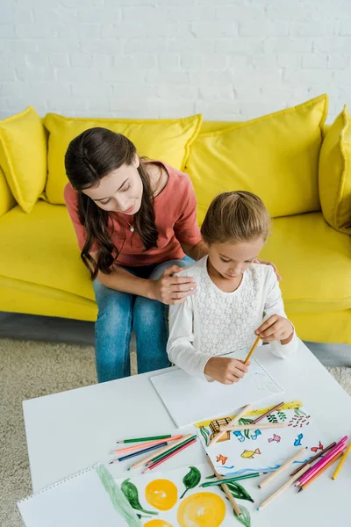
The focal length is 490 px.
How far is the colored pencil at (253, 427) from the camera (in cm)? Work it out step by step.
Opposite edges: (220, 428), (287, 425)
Real size across the view ~ 12.6 cm
Apparent size = sqrt((287 - 220)**2 + (428 - 425)**2) = 67 px
Depth = focal length * real size / apparent size = 490 * 12.6 / 67 = 92.1 cm
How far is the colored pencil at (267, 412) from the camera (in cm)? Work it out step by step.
Opposite edges: (251, 423), (284, 402)
Real size across the view ~ 7.5 cm
Apparent size = sqrt((284 - 251)**2 + (423 - 402)**2) = 39 px
Depth = focal length * real size / apparent size = 490 * 7.5 / 39 = 94.2 cm
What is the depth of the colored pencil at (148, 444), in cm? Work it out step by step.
Opposite edges: (113, 453), (183, 436)
Real size across the view ~ 12.9 cm
Apparent size = sqrt((183 - 113)**2 + (453 - 436)**2) = 72 px
Depth = focal length * real size / apparent size = 490 * 12.9 / 72 = 87.8 cm
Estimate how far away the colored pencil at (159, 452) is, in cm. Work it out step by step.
Opposite edges: (130, 469), (187, 434)
Real size across the view ~ 11.8 cm
Apparent size = sqrt((187 - 130)**2 + (469 - 434)**2) = 67 px
Depth = focal length * real size / apparent size = 490 * 11.8 / 67 = 86.3 cm
